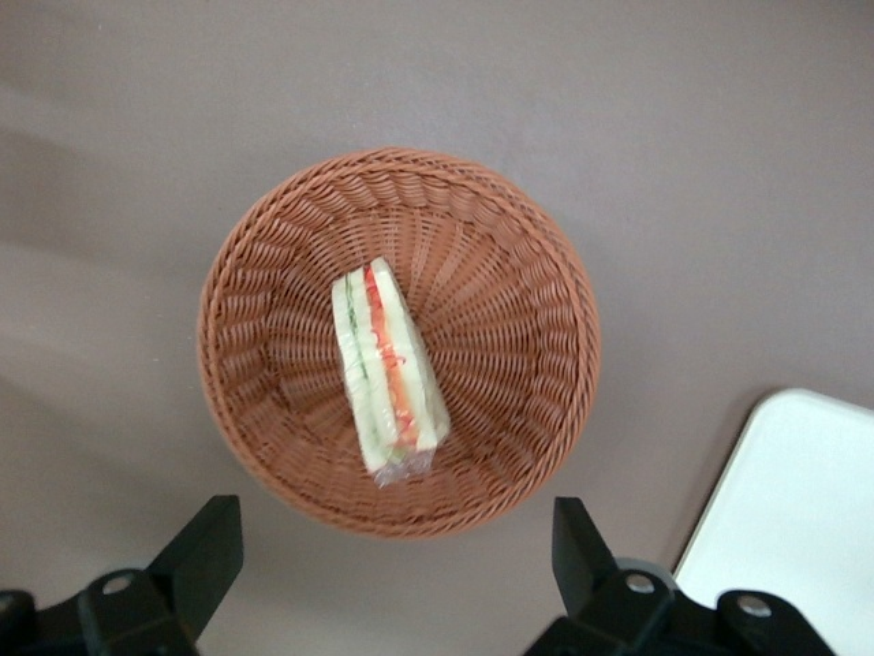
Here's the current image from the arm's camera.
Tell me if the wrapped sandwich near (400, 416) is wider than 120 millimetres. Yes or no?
no
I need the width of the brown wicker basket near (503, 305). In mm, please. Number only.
289
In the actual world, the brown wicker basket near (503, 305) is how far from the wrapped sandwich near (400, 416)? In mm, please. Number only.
134
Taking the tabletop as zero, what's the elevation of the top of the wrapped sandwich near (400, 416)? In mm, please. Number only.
127
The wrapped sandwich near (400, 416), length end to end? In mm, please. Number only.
150
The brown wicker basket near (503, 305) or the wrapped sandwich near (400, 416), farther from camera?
brown wicker basket
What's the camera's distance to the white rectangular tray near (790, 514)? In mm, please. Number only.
466
